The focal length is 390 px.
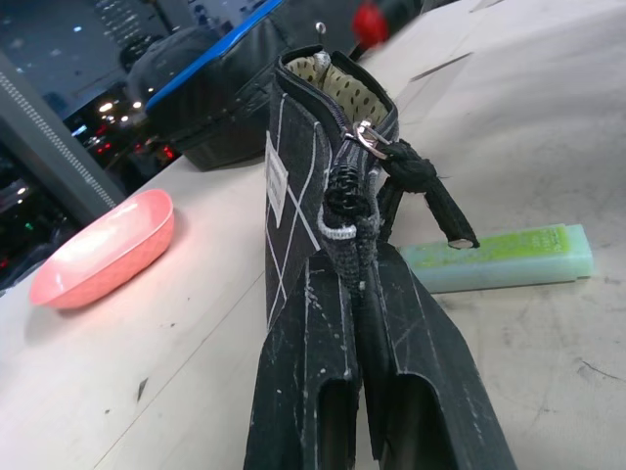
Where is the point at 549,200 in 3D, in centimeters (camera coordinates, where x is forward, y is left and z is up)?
(19.4, -11.8, 1.9)

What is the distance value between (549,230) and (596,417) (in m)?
0.076

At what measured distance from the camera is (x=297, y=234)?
0.140 m

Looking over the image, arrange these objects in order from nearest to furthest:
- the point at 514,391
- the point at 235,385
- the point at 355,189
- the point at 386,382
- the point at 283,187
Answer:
the point at 386,382
the point at 355,189
the point at 514,391
the point at 283,187
the point at 235,385

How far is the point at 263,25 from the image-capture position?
0.381 m

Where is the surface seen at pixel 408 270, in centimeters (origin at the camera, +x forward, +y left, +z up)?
(7.5, -1.8, -0.6)

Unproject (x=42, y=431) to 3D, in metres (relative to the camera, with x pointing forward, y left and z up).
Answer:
(0.232, 0.164, -0.116)

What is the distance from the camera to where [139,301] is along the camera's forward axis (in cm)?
31.1

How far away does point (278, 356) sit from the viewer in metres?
0.063

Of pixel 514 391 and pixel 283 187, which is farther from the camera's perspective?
pixel 283 187

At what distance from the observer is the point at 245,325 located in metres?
0.227

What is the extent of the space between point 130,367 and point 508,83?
1.143 ft

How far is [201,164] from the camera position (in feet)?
1.612

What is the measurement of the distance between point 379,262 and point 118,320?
28.5 centimetres

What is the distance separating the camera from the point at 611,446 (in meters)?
0.108

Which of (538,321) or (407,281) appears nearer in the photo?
(407,281)

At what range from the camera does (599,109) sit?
23.1 cm

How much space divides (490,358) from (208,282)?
0.659 ft

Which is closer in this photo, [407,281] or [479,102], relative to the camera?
[407,281]

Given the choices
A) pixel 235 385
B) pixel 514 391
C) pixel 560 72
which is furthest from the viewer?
pixel 560 72

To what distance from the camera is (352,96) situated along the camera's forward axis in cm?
16.6

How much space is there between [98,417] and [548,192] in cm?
27.5

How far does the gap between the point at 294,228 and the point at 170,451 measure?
12.3 centimetres
